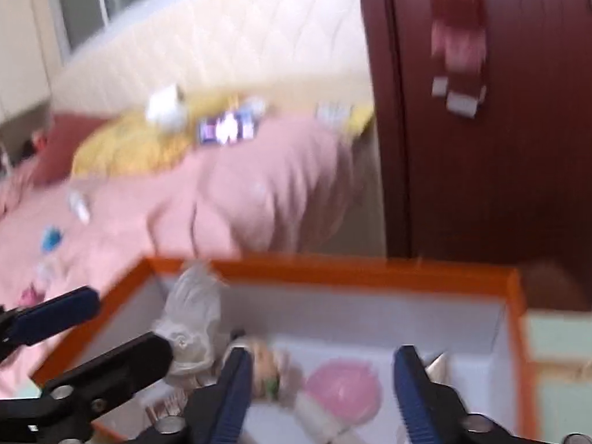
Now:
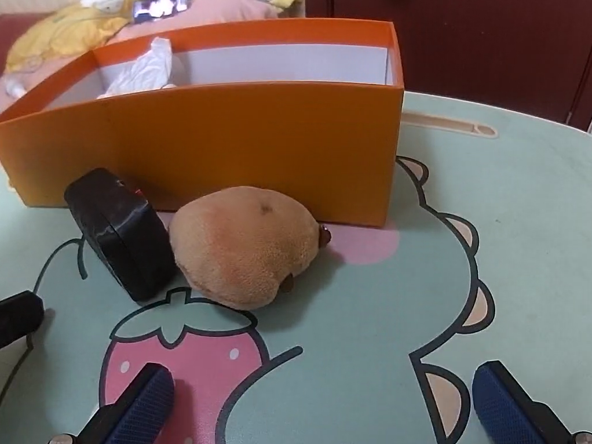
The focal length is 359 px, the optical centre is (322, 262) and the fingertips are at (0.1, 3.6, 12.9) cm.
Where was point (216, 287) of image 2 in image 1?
out of view
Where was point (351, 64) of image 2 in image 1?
[457, 324]
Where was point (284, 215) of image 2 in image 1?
out of view
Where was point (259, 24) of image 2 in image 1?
[346, 269]
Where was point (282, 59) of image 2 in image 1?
[375, 311]
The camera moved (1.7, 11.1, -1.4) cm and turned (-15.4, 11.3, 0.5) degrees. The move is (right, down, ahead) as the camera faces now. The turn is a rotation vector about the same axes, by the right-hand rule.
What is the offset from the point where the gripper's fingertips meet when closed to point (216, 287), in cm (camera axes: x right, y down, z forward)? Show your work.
In image 1: out of view, so can't triangulate
Depth ≈ 11.4 cm
Right of the camera = (x − centre x) × depth ÷ focal length = (216 − 322) × 11.4 ÷ 359 = -3.4 cm
Down from the camera = (y − centre y) × depth ÷ focal length = (287 − 262) × 11.4 ÷ 359 = 0.8 cm
Offset = (right, down, depth) − fingertips = (-3.4, 0.8, 11.4) − (0.1, 3.6, 12.9) = (-3.5, -2.8, -1.5) cm
Would closing now pinch that exact spot? no
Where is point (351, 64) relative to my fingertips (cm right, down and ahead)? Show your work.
In image 1: (457, 324)
Lens distortion: too large to triangulate
Depth ≈ 21.2 cm
Right of the camera ≈ 1.9 cm
Down from the camera ≈ -13.2 cm
Offset = (right, down, depth) − fingertips = (1.9, -13.2, 21.2) − (0.1, 3.6, 12.9) = (1.8, -16.8, 8.3) cm
Would closing now pinch that exact spot? no
